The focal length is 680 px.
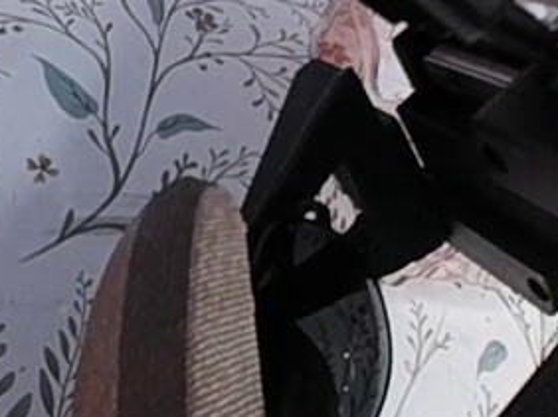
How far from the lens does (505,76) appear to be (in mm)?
142

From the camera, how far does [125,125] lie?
23.3cm

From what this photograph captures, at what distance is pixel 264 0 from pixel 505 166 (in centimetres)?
22.8

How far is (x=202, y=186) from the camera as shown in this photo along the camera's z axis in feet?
0.41

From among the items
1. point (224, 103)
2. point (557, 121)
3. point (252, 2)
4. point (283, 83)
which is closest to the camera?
point (557, 121)

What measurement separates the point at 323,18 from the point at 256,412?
291 mm

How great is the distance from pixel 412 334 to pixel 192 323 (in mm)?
158

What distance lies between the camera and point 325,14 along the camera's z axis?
0.36m

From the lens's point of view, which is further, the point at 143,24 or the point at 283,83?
the point at 283,83

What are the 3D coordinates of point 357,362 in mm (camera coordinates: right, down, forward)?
(21, 40, 172)

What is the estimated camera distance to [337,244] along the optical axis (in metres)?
0.18

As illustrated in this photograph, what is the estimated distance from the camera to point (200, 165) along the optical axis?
0.786 ft

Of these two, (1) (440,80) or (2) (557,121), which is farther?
(1) (440,80)

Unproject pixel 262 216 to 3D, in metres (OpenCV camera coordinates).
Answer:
(-0.004, 0.002, 0.166)

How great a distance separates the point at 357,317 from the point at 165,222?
0.248 feet

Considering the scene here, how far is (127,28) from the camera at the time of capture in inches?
10.49

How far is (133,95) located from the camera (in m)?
0.24

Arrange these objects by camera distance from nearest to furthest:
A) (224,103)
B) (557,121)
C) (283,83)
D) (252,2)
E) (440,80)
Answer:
(557,121) → (440,80) → (224,103) → (283,83) → (252,2)

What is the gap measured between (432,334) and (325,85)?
124 mm

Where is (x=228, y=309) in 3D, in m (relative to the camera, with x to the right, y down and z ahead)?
(-0.008, 0.016, 0.107)

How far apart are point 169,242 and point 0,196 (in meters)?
0.10

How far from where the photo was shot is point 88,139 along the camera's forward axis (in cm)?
22.1
